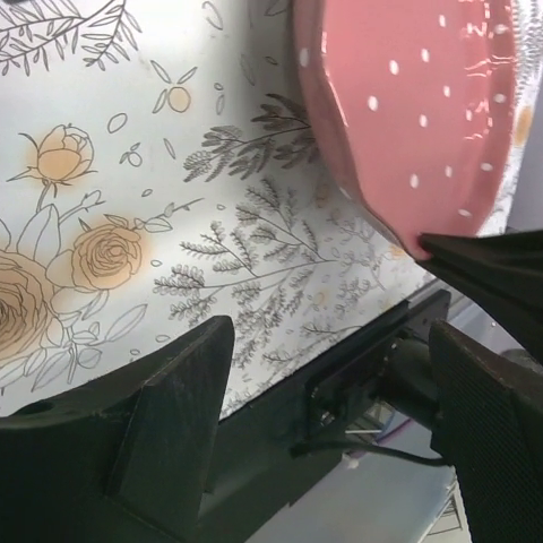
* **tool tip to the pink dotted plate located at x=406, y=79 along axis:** 126 mm
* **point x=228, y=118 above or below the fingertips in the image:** above
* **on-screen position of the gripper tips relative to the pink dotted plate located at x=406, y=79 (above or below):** below
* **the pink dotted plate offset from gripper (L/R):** 37 mm right
